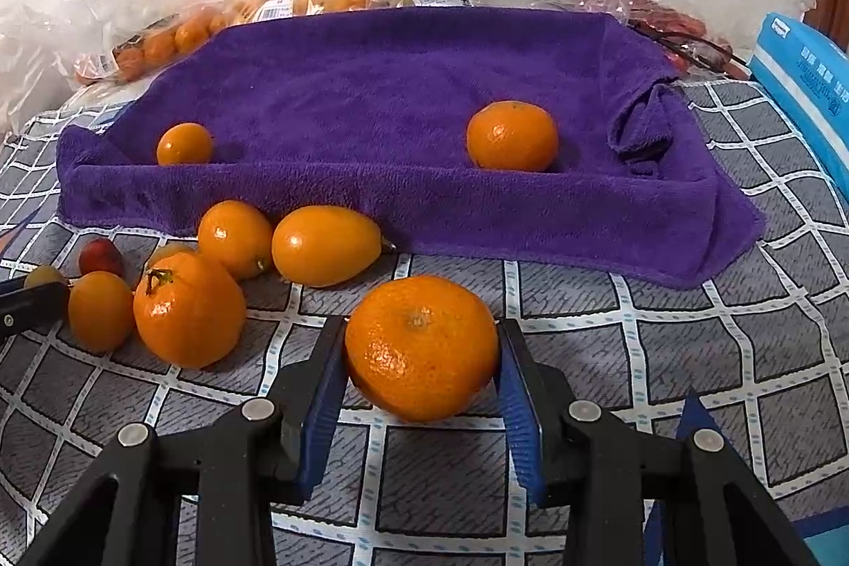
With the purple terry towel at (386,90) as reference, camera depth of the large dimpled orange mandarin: closer.
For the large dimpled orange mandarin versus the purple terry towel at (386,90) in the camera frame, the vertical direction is down.
